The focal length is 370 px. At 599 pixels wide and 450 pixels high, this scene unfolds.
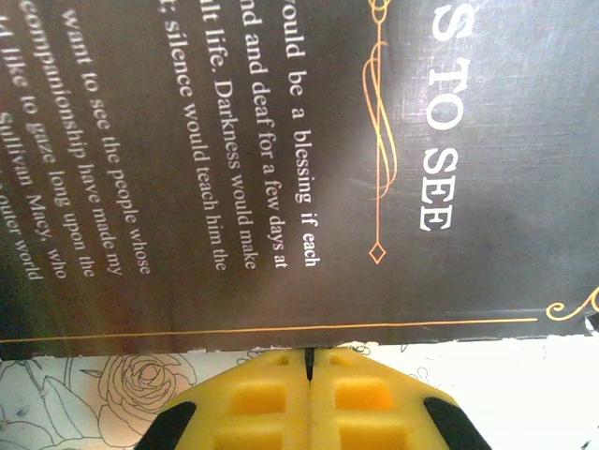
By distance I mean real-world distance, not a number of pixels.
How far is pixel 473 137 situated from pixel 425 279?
0.099 ft

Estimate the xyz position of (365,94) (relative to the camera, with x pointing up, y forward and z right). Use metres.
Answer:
(0.022, 0.060, 0.010)

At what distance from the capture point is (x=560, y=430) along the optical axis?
0.095m

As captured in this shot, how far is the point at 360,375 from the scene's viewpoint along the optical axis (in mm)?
72

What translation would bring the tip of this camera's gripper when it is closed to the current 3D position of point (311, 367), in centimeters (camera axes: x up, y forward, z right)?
(0.4, -1.6, 0.0)

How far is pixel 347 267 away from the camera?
0.075 metres

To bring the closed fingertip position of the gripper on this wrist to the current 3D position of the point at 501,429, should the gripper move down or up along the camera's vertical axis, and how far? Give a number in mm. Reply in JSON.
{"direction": "down", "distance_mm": 20}

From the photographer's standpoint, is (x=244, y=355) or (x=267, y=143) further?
(x=244, y=355)

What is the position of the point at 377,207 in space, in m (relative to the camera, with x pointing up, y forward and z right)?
(0.003, 0.069, 0.014)

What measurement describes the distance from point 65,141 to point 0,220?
0.079 ft

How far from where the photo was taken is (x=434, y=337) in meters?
0.084

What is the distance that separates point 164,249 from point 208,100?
0.102 feet

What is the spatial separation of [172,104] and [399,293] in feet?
0.189

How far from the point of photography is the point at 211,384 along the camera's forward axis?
69mm

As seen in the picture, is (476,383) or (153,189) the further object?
(476,383)

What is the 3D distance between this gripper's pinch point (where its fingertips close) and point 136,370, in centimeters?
4.6

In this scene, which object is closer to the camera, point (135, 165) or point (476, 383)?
point (135, 165)

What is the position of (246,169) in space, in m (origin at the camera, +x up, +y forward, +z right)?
(0.010, 0.066, -0.010)

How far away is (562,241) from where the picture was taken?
0.072 meters

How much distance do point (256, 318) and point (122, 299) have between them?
30mm

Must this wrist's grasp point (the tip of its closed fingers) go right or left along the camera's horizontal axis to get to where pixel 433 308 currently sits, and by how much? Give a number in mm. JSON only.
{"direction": "right", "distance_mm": 27}

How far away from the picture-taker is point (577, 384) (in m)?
0.093

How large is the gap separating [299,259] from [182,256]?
0.024 metres

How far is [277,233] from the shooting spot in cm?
7.2

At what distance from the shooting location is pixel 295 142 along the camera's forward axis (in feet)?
0.210
